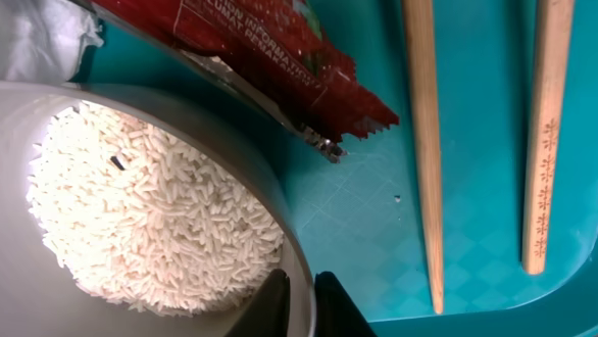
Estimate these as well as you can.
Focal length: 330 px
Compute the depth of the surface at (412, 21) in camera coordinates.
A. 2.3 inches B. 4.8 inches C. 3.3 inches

C

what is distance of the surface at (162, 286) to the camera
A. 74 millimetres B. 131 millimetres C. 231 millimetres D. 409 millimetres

B

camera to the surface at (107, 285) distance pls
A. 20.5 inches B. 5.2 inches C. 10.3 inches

B

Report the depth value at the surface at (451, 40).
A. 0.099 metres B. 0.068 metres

A

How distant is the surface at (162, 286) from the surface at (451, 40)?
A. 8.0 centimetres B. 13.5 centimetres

B

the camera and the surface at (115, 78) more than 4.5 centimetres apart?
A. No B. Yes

B

